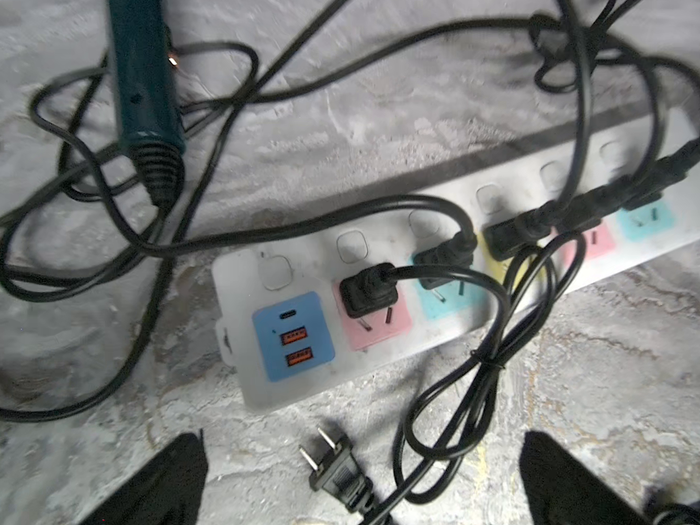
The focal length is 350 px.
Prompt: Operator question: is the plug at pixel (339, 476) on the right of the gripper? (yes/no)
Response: No.

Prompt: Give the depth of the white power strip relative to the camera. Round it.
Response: ~17cm.

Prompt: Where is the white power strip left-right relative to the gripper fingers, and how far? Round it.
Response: 4cm to the left.

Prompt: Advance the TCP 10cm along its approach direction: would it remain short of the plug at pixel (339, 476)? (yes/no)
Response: No.

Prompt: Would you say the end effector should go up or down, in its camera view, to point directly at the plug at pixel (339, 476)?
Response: Down.

